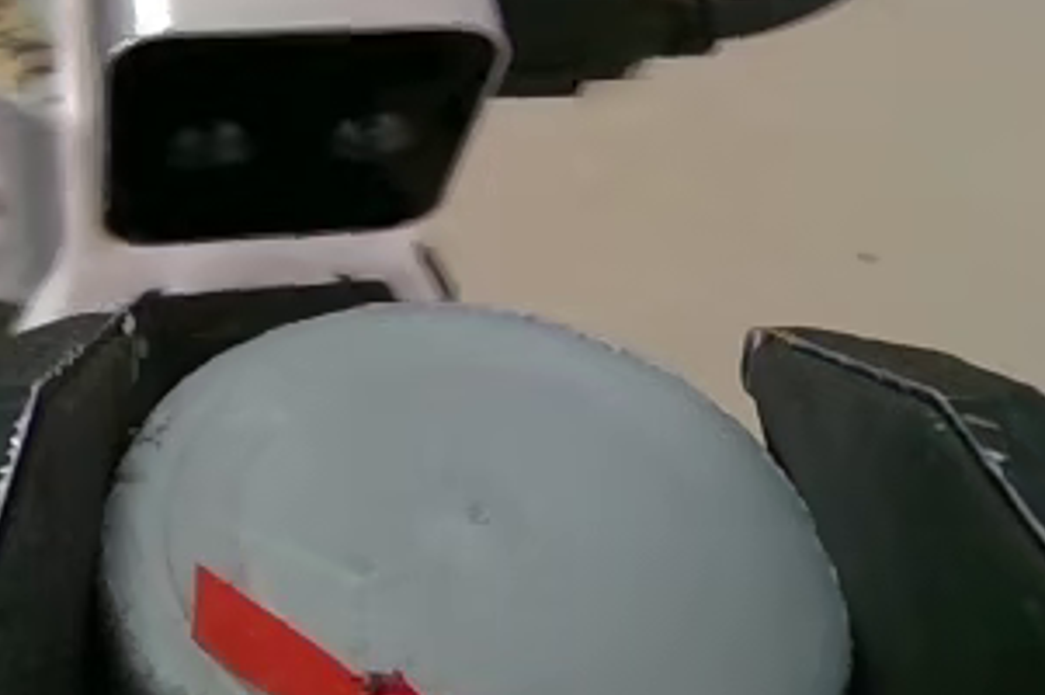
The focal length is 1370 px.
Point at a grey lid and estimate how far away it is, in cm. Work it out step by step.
Pixel: (477, 498)
Opposite edges: (116, 630), (845, 630)
Size in the image = 845 - 116 = 729 px
True size ≈ 4.3 cm
Distance = focal length · true size / size in the image = 1370 · 4.3 / 729 = 8.1 cm
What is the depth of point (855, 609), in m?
0.085
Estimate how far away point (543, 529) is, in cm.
8.4
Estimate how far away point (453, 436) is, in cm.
9.0
